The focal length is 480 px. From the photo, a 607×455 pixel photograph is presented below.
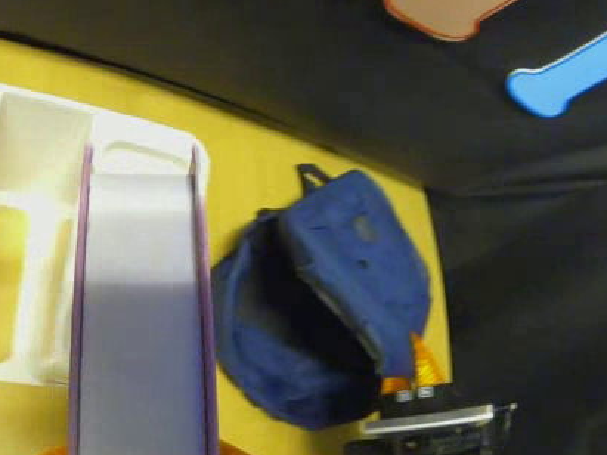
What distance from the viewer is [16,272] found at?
433mm

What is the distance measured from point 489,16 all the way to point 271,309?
0.473 m

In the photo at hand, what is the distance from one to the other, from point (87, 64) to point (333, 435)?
2.275ft

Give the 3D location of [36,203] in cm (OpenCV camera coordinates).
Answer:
(-29.2, -3.5, 46.1)

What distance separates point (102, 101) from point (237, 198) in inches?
9.52

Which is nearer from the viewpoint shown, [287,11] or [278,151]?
[287,11]

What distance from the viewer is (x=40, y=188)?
1.438ft

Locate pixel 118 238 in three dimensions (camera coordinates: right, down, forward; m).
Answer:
(-0.053, 0.003, 0.130)

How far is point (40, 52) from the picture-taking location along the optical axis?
1.742ft

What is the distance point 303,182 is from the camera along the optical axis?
0.755m

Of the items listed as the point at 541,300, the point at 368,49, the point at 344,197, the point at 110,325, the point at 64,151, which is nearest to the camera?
the point at 110,325

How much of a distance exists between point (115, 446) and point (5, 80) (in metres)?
0.582

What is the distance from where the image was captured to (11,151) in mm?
368

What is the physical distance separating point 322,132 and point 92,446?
0.687 metres

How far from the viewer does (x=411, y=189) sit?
973mm

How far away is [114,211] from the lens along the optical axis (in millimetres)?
135

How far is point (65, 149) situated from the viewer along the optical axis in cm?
37.9

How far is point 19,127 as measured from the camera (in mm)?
339

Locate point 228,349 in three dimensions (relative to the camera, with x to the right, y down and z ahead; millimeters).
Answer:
(-83, 160, 526)

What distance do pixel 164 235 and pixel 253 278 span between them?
0.453 m

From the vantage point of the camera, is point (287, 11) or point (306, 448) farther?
point (306, 448)

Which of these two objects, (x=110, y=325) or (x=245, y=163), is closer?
(x=110, y=325)

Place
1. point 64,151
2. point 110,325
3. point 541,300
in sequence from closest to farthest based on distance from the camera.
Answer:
point 110,325 → point 64,151 → point 541,300
